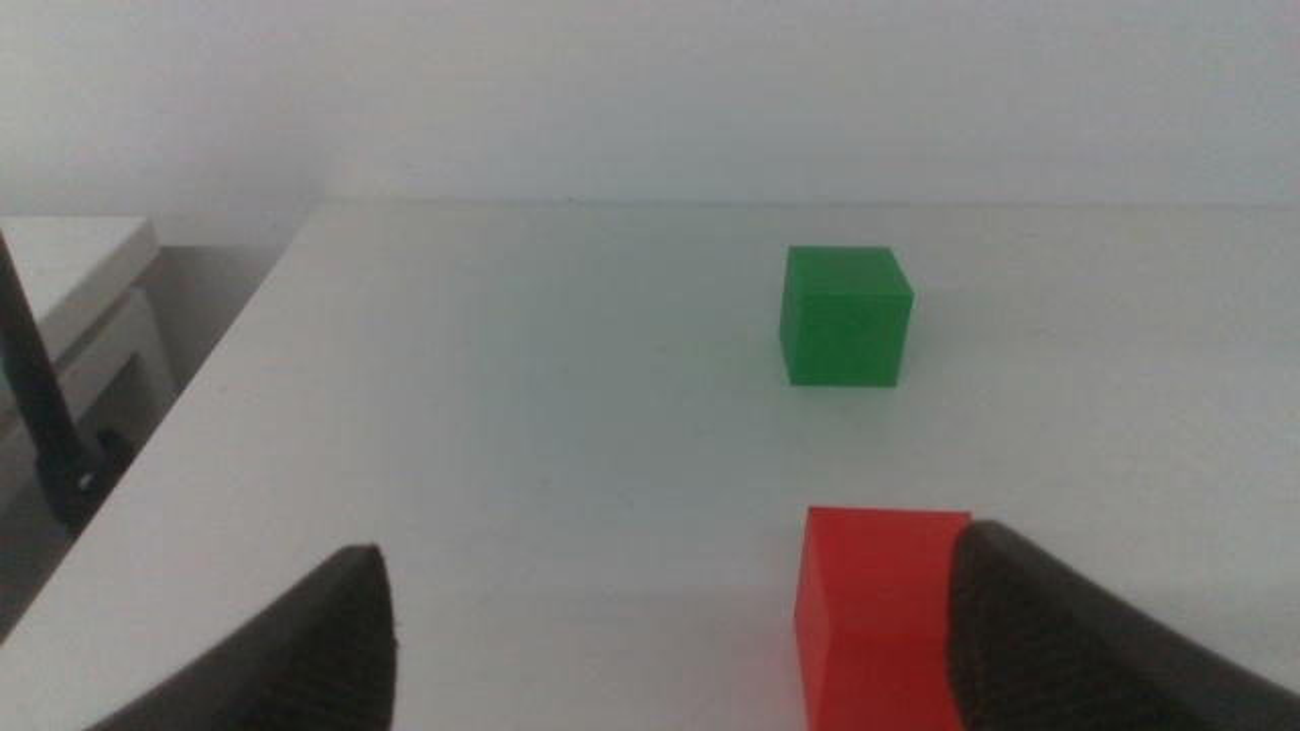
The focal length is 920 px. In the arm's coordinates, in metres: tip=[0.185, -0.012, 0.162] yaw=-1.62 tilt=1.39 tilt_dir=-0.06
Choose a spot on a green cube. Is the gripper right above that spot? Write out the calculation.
Green cube: at (848, 313)
Where the gripper would land: below the image
Gap right in the image ≈ 0.096 m
Gap up in the image ≈ 0.297 m
Image right, in the arm's axes = (cos(yaw), sin(yaw)) = (cos(-1.62), sin(-1.62)) = (-0.049, -0.999)
Image up, in the arm's axes = (-sin(yaw), cos(yaw)) = (0.999, -0.049)
Move = gap right * image right + gap up * image up = 0.096 * (-0.049, -0.999) + 0.297 * (0.999, -0.049) = (0.292, -0.110) m
Goal = tip + move = (0.185, -0.012) + (0.292, -0.110) = (0.477, -0.122) m
Distance to move = sqrt(0.292^2 + (-0.110)^2) = 0.312 m
Lined up (within 0.02 m)? 0.312 >= 0.02, so no
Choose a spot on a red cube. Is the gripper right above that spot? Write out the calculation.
Red cube: at (874, 612)
Where the gripper would land: below the image
Gap right in the image ≈ 0.061 m
Gap up in the image ≈ 0.091 m
Image right, in the arm's axes = (cos(yaw), sin(yaw)) = (cos(-1.62), sin(-1.62)) = (-0.049, -0.999)
Image up, in the arm's axes = (-sin(yaw), cos(yaw)) = (0.999, -0.049)
Move = gap right * image right + gap up * image up = 0.061 * (-0.049, -0.999) + 0.091 * (0.999, -0.049) = (0.088, -0.065) m
Goal = tip + move = (0.185, -0.012) + (0.088, -0.065) = (0.273, -0.077) m
Distance to move = sqrt(0.088^2 + (-0.065)^2) = 0.109 m
Lined up (within 0.02 m)? 0.109 >= 0.02, so no
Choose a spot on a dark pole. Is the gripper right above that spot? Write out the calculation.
Dark pole: at (41, 386)
Where the gripper would land: below the image
Gap right in the image ≈ -0.288 m
Gap up in the image ≈ 0.288 m
Image right, in the arm's axes = (cos(yaw), sin(yaw)) = (cos(-1.62), sin(-1.62)) = (-0.049, -0.999)
Image up, in the arm's axes = (-sin(yaw), cos(yaw)) = (0.999, -0.049)
Move = gap right * image right + gap up * image up = -0.288 * (-0.049, -0.999) + 0.288 * (0.999, -0.049) = (0.302, 0.274) m
Goal = tip + move = (0.185, -0.012) + (0.302, 0.274) = (0.487, 0.262) m
Distance to move = sqrt(0.302^2 + 0.274^2) = 0.408 m
Lined up (within 0.02 m)? 0.408 >= 0.02, so no
